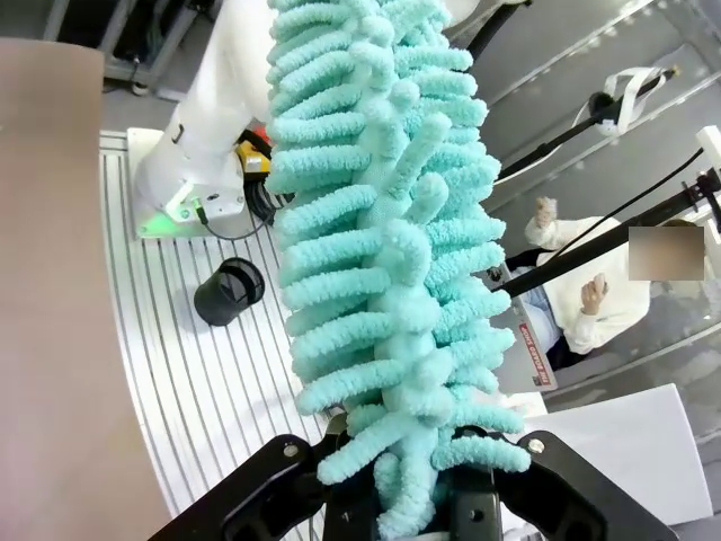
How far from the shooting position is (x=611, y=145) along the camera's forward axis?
190.5cm

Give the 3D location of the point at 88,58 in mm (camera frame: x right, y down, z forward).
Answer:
(-459, -382, 473)

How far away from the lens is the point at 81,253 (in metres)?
0.40

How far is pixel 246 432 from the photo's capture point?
1.599ft

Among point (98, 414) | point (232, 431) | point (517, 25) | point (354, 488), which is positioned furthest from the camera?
point (517, 25)

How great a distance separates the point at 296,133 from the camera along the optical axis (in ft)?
0.35

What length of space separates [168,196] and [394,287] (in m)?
0.49

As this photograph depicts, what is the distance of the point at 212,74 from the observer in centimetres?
38.2

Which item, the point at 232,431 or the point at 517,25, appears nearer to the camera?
the point at 232,431

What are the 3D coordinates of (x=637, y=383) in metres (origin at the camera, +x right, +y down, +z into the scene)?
(1.594, 0.548, 2.013)

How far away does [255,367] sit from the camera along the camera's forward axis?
21.51 inches

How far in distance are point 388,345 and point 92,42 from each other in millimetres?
1715

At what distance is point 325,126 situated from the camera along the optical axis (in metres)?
0.11

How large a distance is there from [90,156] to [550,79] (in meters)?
2.46

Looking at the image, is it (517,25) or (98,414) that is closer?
(98,414)

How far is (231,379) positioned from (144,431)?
14.2 cm

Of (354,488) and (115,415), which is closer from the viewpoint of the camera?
(354,488)

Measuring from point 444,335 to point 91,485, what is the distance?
0.40m

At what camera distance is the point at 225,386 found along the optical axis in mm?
500

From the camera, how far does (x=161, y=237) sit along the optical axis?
52.6cm

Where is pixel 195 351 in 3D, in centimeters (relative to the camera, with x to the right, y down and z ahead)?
(-22.5, 7.7, 49.2)

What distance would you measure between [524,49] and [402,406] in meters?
2.72

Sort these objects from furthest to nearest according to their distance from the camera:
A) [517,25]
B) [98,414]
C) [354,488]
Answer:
[517,25]
[98,414]
[354,488]
